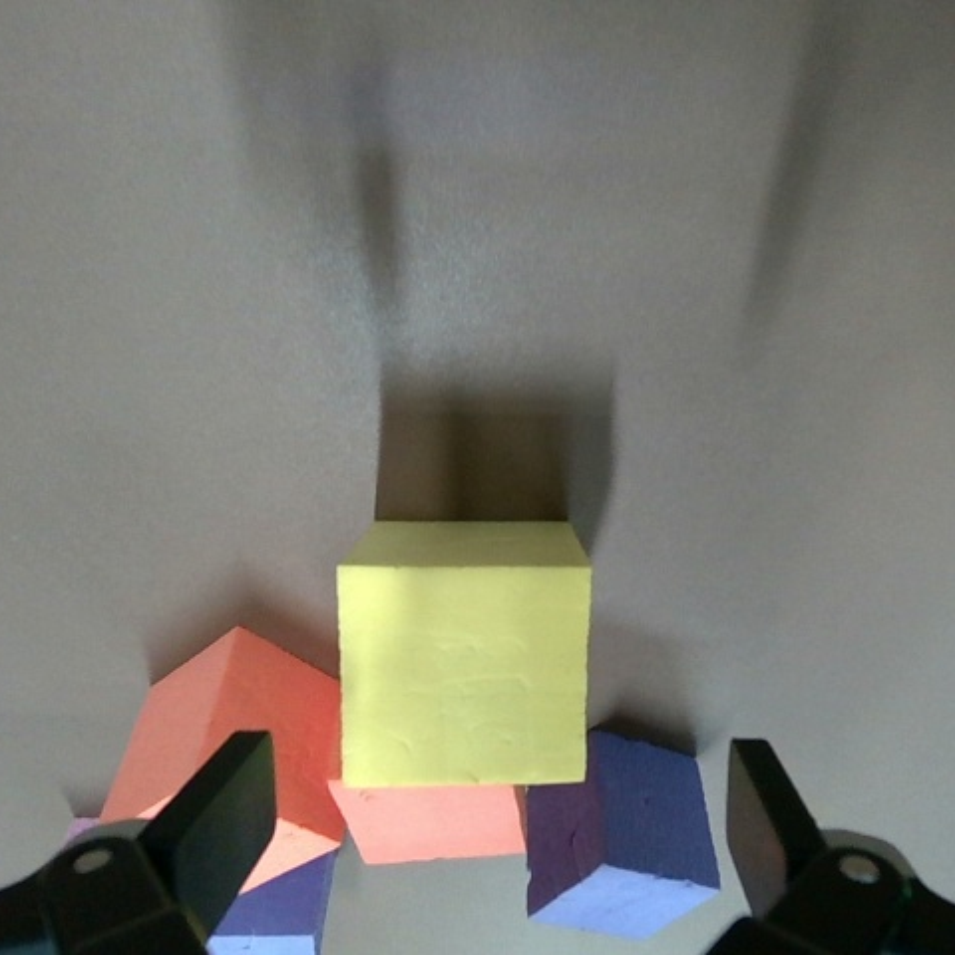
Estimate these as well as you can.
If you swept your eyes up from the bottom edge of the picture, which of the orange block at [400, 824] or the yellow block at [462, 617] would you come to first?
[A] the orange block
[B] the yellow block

[A] the orange block

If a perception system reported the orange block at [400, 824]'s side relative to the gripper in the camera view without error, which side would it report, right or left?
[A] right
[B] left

[B] left

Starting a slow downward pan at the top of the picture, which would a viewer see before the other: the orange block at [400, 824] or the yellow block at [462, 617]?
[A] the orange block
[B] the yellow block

[B] the yellow block

